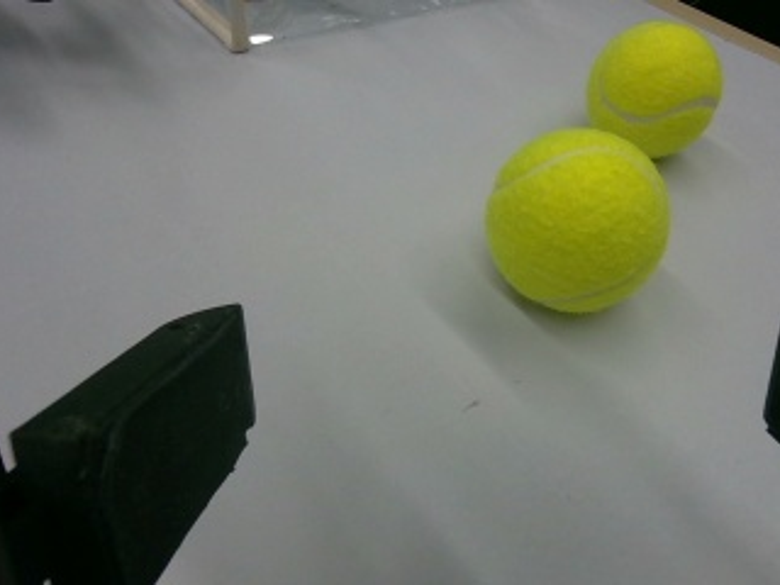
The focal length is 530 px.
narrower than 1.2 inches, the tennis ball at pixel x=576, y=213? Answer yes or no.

No

